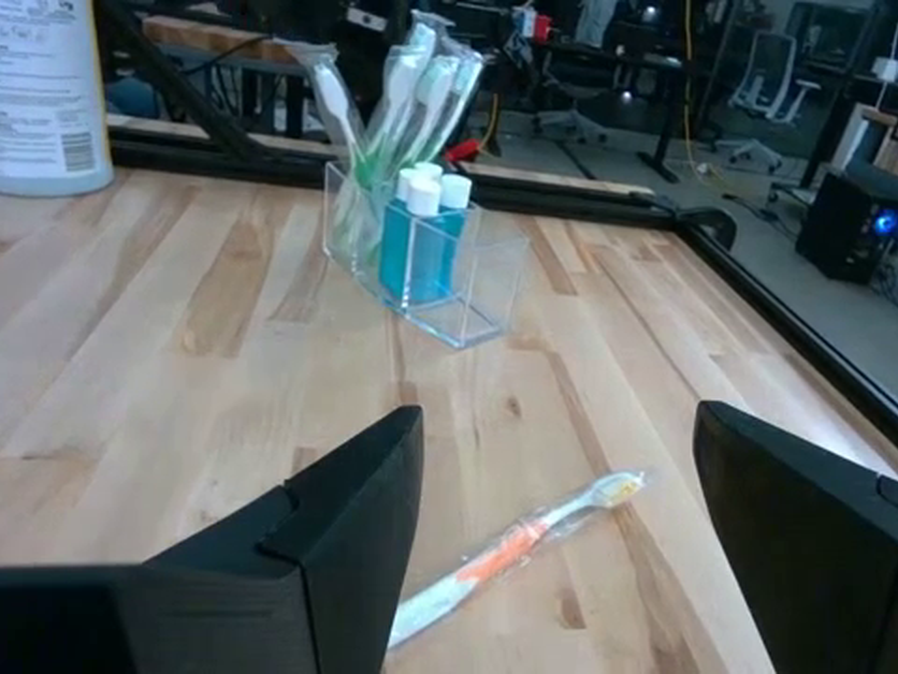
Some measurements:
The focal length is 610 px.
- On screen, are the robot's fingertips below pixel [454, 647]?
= no
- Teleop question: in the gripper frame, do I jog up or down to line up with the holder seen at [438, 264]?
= down
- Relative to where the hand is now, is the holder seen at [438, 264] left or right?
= left
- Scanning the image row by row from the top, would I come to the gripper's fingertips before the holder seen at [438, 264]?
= no
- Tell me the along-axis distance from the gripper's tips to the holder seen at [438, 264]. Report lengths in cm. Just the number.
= 35.9
